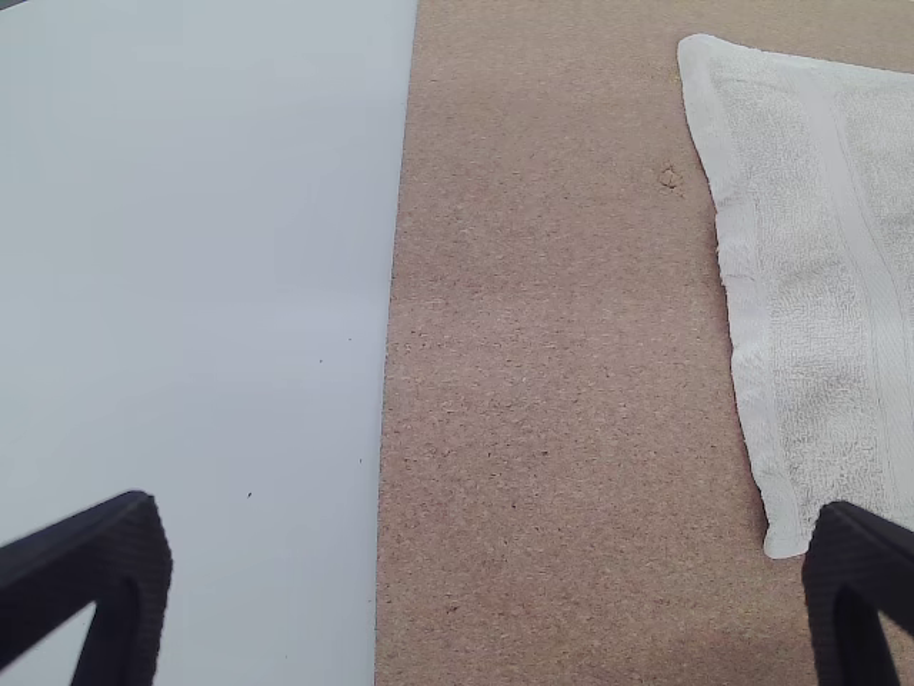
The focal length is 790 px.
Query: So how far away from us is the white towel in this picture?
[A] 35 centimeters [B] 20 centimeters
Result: [A]
